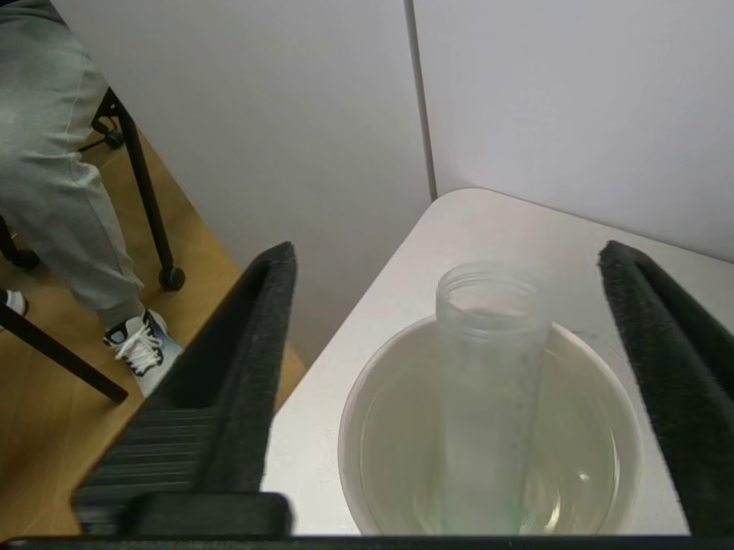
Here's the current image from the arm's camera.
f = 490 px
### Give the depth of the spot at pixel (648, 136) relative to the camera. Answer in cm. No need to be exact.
approximately 22 centimeters

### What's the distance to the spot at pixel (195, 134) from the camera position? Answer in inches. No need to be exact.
approximately 22 inches

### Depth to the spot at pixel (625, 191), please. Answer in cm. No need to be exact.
approximately 25 centimeters

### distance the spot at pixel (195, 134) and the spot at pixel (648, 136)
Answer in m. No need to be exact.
approximately 0.47 meters

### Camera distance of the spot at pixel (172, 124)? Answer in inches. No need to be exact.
approximately 22 inches

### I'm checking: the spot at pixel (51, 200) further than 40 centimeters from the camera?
yep

